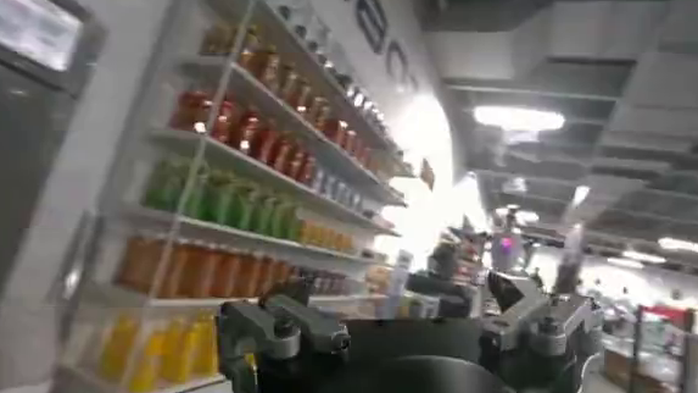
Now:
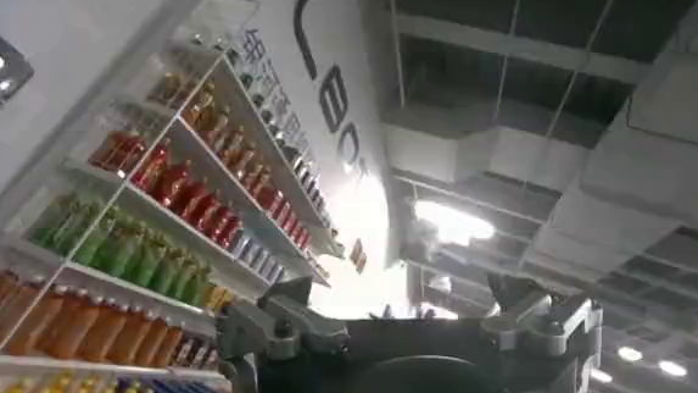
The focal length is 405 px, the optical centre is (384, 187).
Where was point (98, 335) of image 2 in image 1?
[220, 275]
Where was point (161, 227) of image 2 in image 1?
[246, 173]
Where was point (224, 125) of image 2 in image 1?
[275, 63]
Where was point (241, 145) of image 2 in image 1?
[296, 81]
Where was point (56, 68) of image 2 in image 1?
[115, 44]
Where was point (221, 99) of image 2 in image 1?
[265, 39]
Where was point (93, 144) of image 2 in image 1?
[167, 109]
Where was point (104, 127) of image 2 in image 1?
[171, 91]
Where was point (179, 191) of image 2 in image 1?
[252, 136]
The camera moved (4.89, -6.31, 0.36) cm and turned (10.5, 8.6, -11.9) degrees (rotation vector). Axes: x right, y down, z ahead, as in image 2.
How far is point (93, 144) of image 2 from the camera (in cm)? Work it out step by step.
Same point in image 1: (167, 109)
Lens distortion: small
Corrected for the turn = (167, 109) rotated by (-10.5, -8.6, 11.9) degrees = (105, 128)
Disparity in y = 128 − 144 = -16 px
Pixels from centre = 128 − 187 = -59 px
Depth = (focal length × move down − pixels from centre × move ahead) / disparity = (405 × (-6.31) − (-59) × 0.36) / (-16) = (-2555.55 − (-21.24)) / (-16) = -2534.31 / (-16) = 158.4 cm
